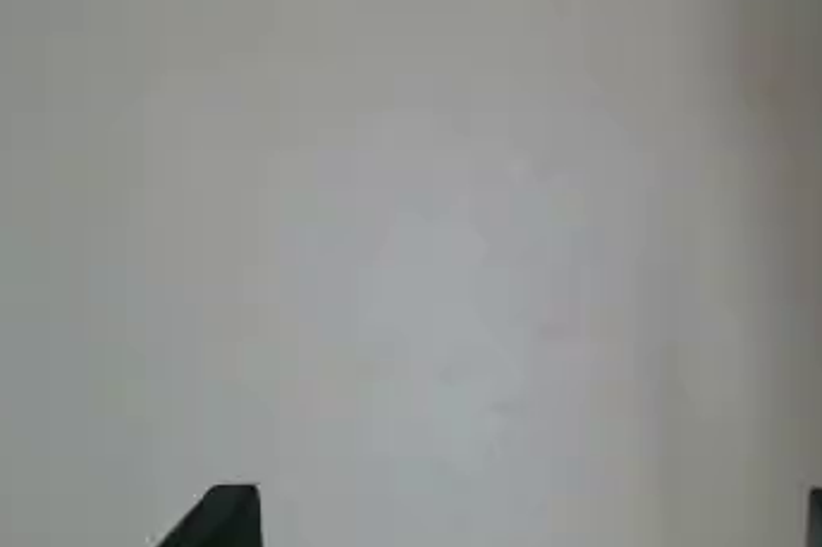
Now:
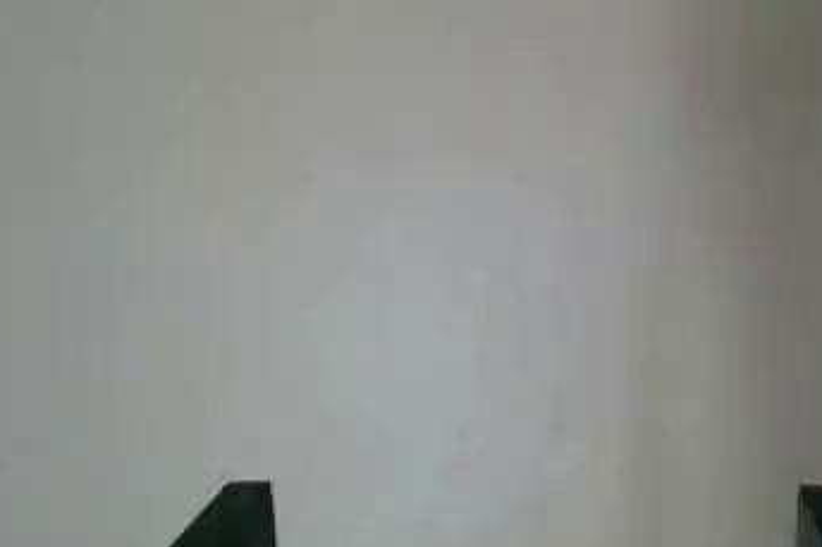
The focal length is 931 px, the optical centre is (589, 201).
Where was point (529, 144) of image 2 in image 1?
[510, 49]
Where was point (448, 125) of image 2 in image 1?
[430, 35]
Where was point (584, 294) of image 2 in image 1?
[572, 195]
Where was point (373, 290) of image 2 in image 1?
[367, 201]
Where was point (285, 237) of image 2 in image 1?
[279, 154]
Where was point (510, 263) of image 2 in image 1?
[498, 168]
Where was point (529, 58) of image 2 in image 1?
out of view
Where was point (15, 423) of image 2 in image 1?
[33, 350]
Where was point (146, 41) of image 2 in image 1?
out of view
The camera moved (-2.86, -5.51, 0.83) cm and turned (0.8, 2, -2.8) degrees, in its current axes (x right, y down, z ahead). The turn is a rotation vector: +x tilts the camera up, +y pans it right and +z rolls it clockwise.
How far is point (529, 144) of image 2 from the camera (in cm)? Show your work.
Same point in image 1: (510, 49)
Lens distortion: small
Corrected for the turn = (510, 49) rotated by (-0.8, -2, 2.8) degrees = (485, 57)
Disparity in y = 57 - 144 = -87 px
Pixels from centre = 57 - 201 = -144 px
Depth = (focal length * move down - pixels from centre * move ahead) / disparity = (931 * (-5.51) - (-144) * 0.83) / (-87) = (-5129.81 - (-119.52)) / (-87) = -5010.29 / (-87) = 57.6 cm
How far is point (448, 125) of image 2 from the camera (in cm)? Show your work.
Same point in image 1: (430, 35)
Lens distortion: small
Corrected for the turn = (430, 35) rotated by (-0.8, -2, 2.8) degrees = (405, 39)
Disparity in y = 39 - 125 = -86 px
Pixels from centre = 39 - 201 = -162 px
Depth = (focal length * move down - pixels from centre * move ahead) / disparity = (931 * (-5.51) - (-162) * 0.83) / (-86) = (-5129.81 - (-134.46)) / (-86) = -4995.35 / (-86) = 58.1 cm
